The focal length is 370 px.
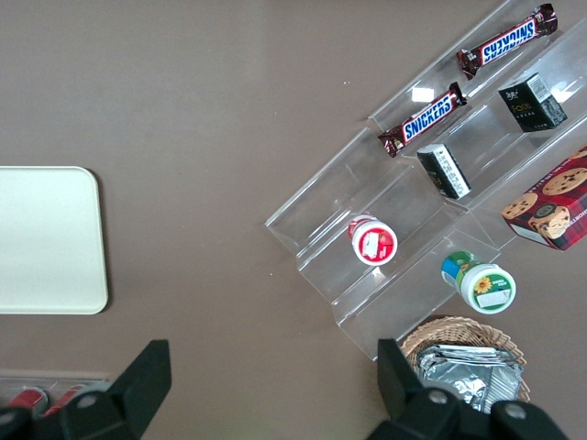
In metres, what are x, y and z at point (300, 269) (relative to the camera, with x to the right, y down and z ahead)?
(0.002, 0.079, 0.553)

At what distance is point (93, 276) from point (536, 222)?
26.33 inches

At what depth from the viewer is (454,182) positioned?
43.5cm

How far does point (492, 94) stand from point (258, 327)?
21.21 inches

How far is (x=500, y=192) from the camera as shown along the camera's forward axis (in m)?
0.59

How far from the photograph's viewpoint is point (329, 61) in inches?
22.50

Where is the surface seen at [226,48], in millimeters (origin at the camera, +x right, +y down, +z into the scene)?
(-114, -264, 570)

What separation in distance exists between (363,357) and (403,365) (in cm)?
58.9

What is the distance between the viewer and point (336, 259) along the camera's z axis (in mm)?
600

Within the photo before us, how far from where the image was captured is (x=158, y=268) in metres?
0.63

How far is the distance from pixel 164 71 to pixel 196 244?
0.28 m

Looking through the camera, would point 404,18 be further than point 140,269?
No

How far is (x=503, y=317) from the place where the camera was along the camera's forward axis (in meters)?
0.64

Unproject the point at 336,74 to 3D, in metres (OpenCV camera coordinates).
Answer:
(0.058, -0.225, 0.575)

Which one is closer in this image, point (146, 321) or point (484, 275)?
point (484, 275)

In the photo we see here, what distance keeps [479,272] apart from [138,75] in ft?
1.84

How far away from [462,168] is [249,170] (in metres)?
0.35

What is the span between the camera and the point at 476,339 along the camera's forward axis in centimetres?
60.9

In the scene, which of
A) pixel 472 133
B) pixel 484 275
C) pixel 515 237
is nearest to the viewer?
pixel 484 275

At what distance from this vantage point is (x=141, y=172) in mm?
607

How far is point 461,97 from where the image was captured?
19.47 inches

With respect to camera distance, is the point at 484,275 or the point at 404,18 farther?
the point at 404,18

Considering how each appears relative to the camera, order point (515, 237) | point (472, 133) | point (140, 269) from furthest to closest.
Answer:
1. point (140, 269)
2. point (472, 133)
3. point (515, 237)
